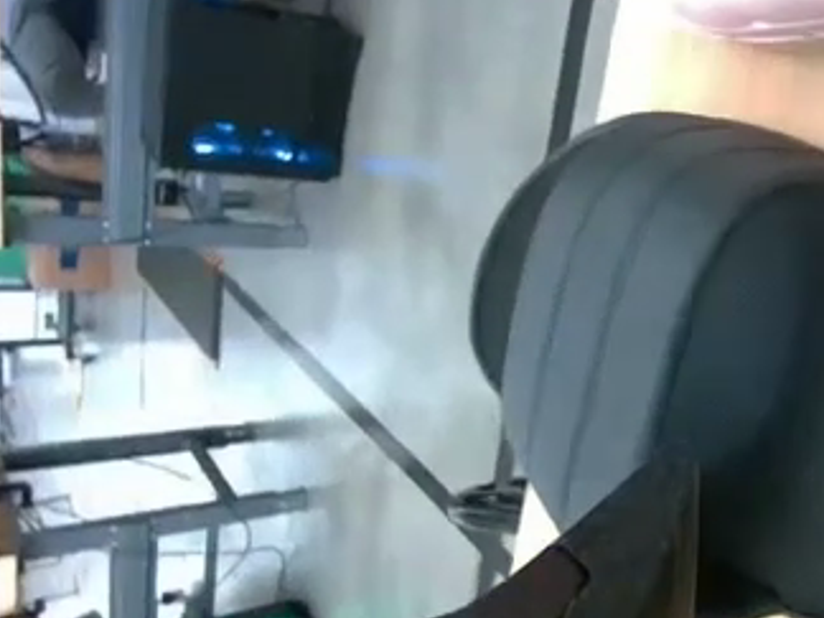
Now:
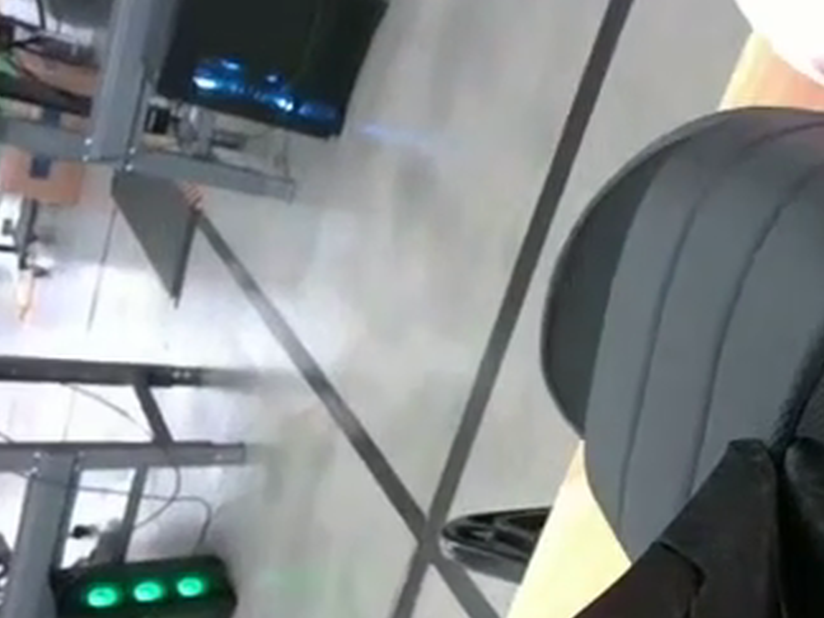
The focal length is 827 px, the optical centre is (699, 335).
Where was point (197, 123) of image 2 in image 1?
[204, 189]
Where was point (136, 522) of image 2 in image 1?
[216, 579]
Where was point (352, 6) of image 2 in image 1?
[329, 48]
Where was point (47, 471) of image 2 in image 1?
[126, 544]
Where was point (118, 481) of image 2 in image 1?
[193, 543]
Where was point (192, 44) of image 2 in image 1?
[184, 113]
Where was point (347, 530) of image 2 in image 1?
[413, 554]
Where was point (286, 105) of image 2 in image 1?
[284, 156]
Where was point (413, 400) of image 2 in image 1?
[453, 420]
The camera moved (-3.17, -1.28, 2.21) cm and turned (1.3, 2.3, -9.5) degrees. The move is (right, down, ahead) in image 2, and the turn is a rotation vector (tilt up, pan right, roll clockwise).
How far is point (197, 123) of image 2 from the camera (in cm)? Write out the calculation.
In image 1: (204, 189)
Lens distortion: small
Without the rotation = (204, 189) rotated by (-1.3, -2.3, 9.5) degrees = (191, 121)
Shift in x = 191 - 197 = -6 px, too small to triangulate
Depth by eye ≈ 262.3 cm
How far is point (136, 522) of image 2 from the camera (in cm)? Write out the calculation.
In image 1: (216, 579)
Lens distortion: small
Without the rotation = (216, 579) rotated by (-1.3, -2.3, 9.5) degrees = (131, 517)
Shift in x = 131 - 136 = -5 px, too small to triangulate
Depth by eye ≈ 283.6 cm
